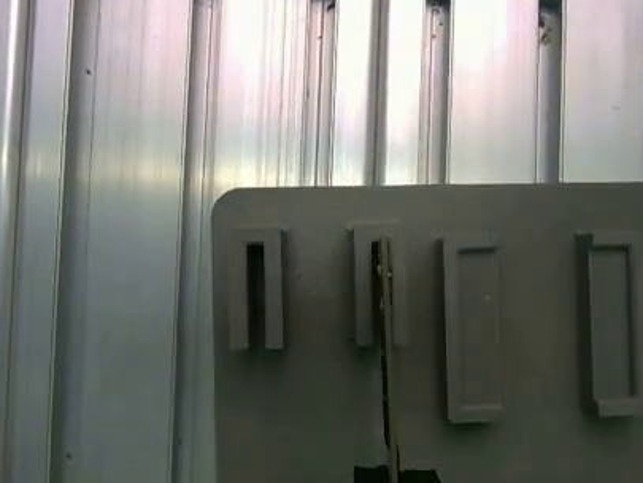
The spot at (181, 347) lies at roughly 21 cm from the camera.
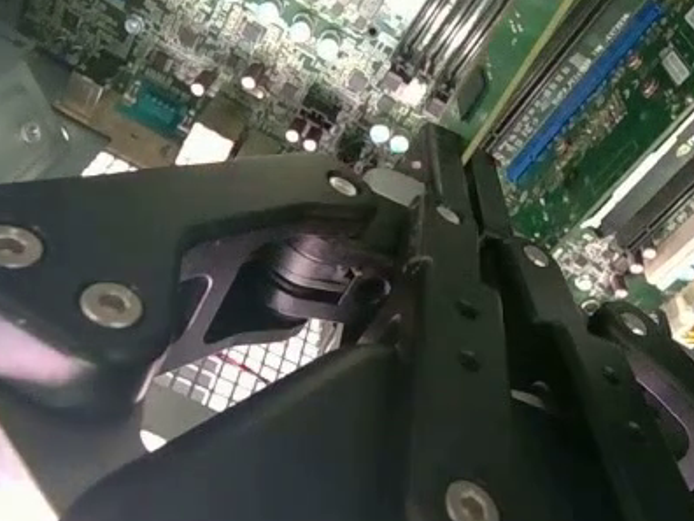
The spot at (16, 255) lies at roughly 8 cm from the camera.
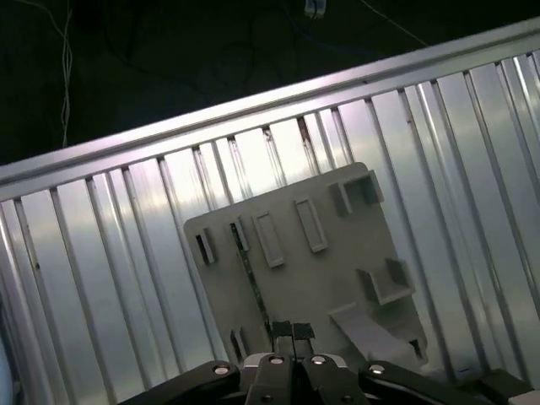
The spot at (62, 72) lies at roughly 115 cm from the camera.
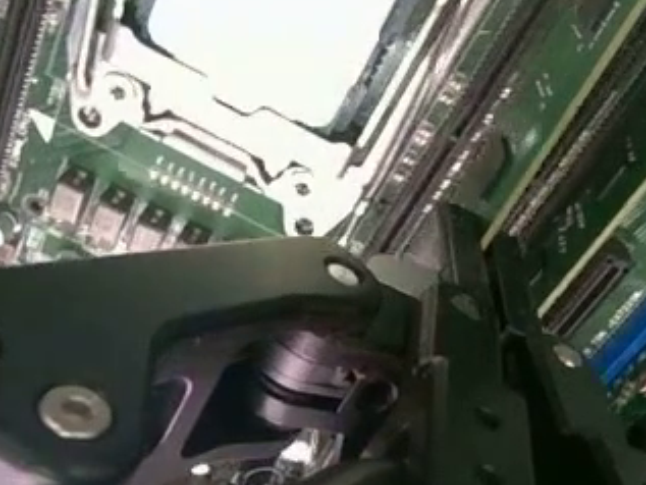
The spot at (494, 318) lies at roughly 13 cm from the camera.
